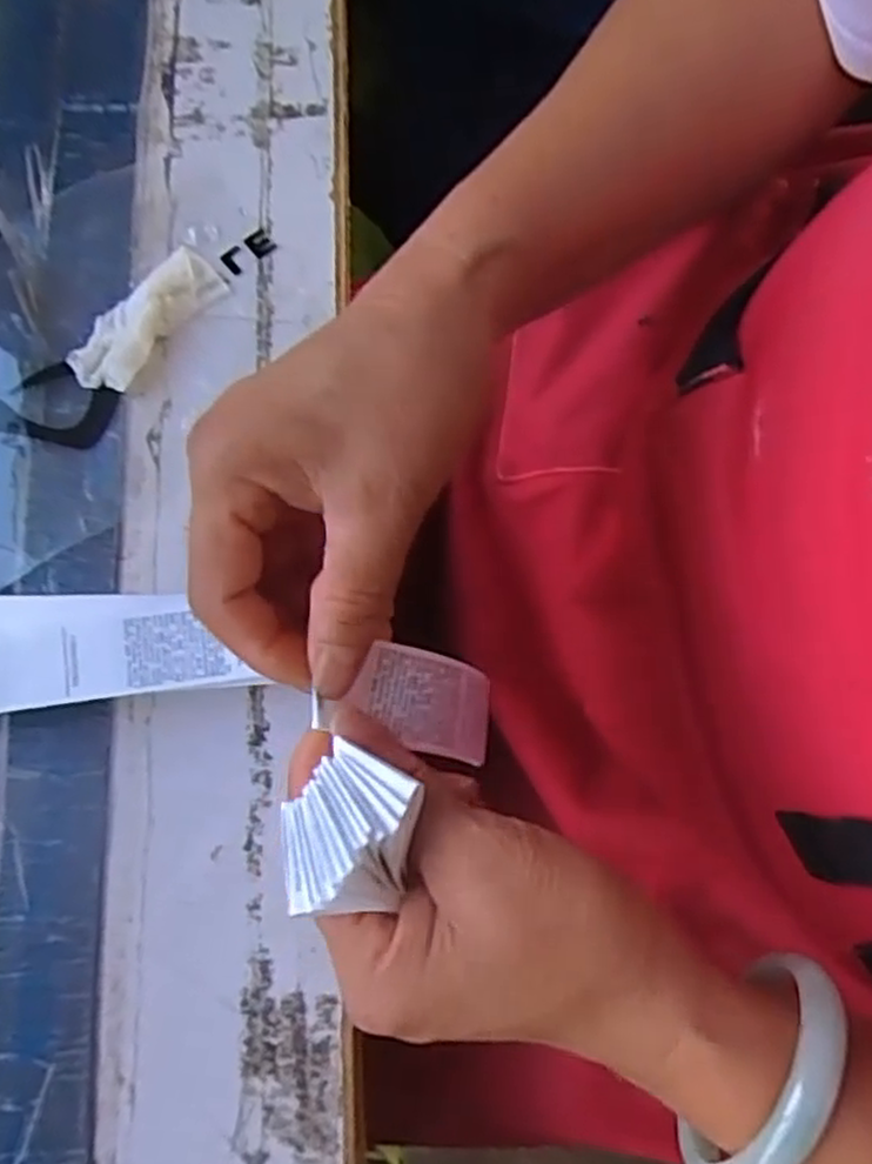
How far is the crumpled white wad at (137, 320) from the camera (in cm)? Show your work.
Endpoints: (80, 385), (207, 261)
Real size: about 7.6 cm
Size in the image = sqrt((207 - 80)^2 + (385 - 261)^2) = 177 px
Focal length: about 860 px
Depth = focal length * real size / size in the image = 860 * 7.6 / 177 = 36.9 cm
